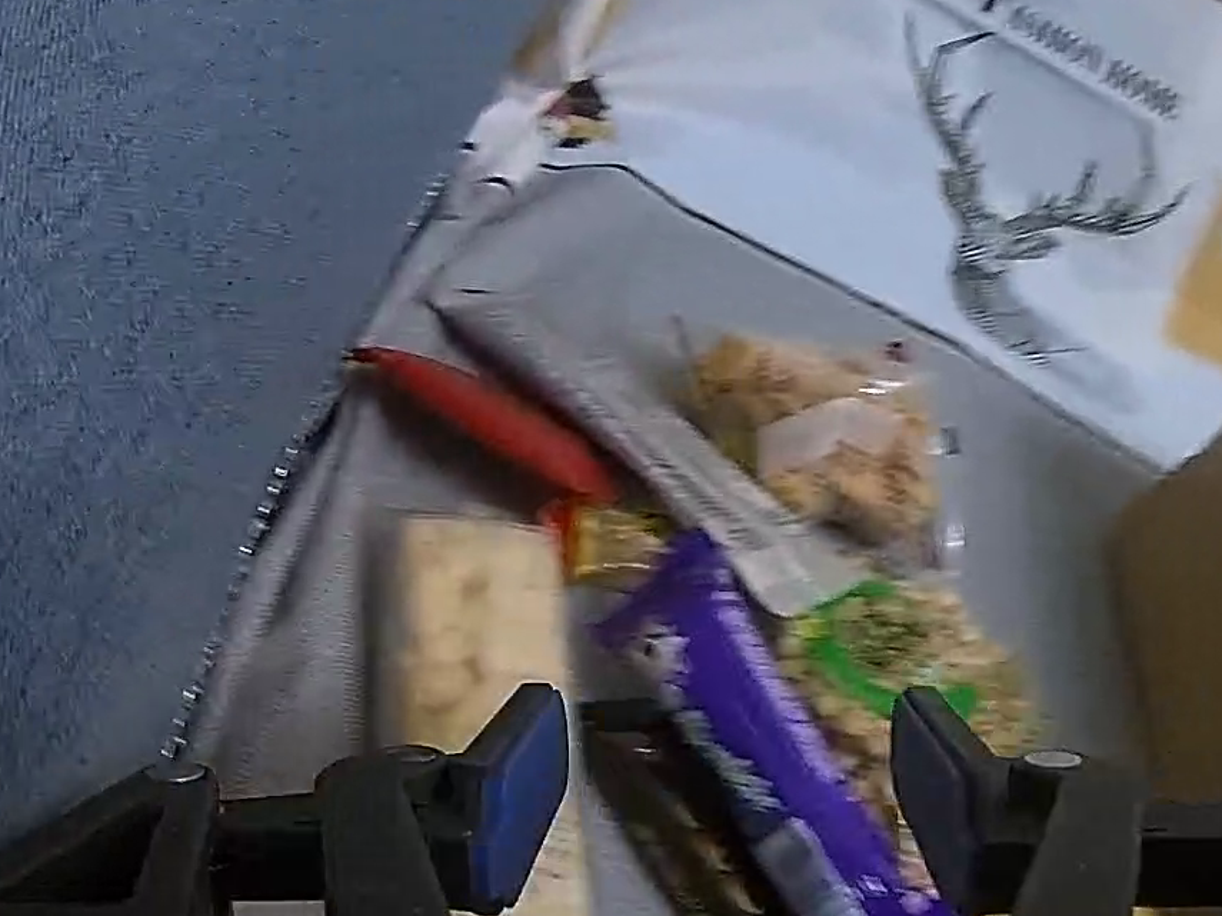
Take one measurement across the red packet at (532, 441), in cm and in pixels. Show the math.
Physical size ≈ 7.8 cm
Edge pixels: (387, 347), (615, 495)
Size in the image = √((615 − 387)² + (495 − 347)²) = 272 px
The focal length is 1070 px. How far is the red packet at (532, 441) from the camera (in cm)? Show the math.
Depth = focal length × physical size ÷ size in the image = 1070 × 7.8 ÷ 272 = 30.7 cm
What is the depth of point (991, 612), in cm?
36.8
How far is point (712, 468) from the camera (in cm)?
30.9
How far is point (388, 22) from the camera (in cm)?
18.6
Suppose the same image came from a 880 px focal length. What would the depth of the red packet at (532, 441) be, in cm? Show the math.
Depth = focal length × physical size ÷ size in the image = 880 × 7.8 ÷ 272 = 25.2 cm
